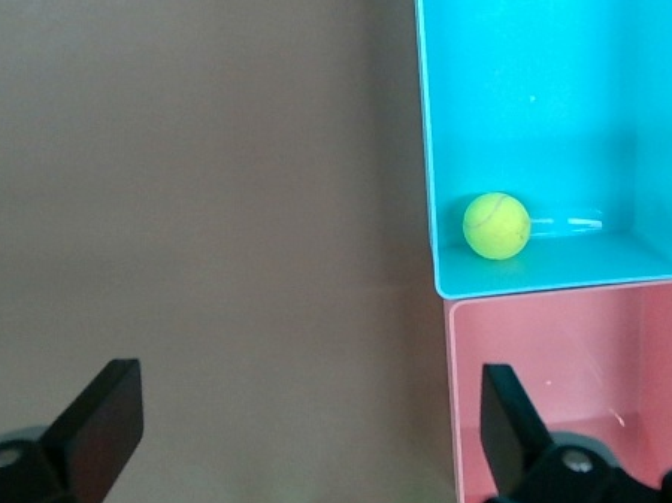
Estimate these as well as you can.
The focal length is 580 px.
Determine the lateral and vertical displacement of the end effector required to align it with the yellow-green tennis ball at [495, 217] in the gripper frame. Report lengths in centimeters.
15.3 centimeters to the right, then 3.8 centimeters down

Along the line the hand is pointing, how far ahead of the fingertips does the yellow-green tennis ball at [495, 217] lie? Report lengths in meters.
0.405 meters

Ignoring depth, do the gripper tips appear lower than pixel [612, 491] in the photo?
no

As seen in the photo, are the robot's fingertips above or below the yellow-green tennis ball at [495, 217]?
below

